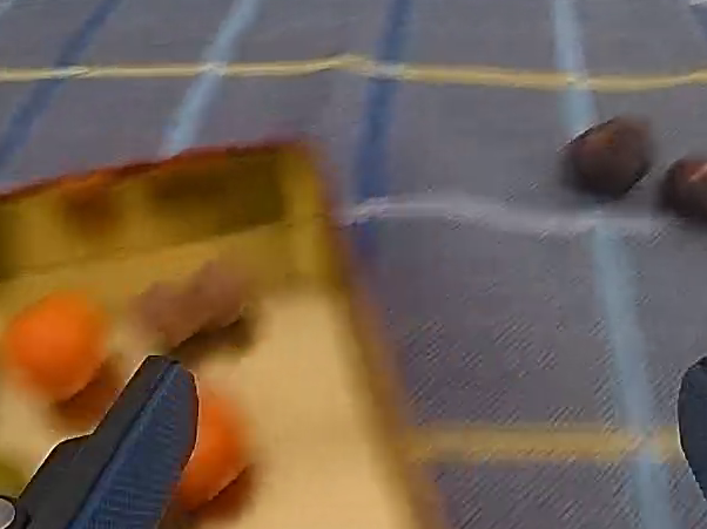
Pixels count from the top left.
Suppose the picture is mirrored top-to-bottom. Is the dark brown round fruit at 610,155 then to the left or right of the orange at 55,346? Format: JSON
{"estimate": "right"}

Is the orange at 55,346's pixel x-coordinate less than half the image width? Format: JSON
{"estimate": "yes"}

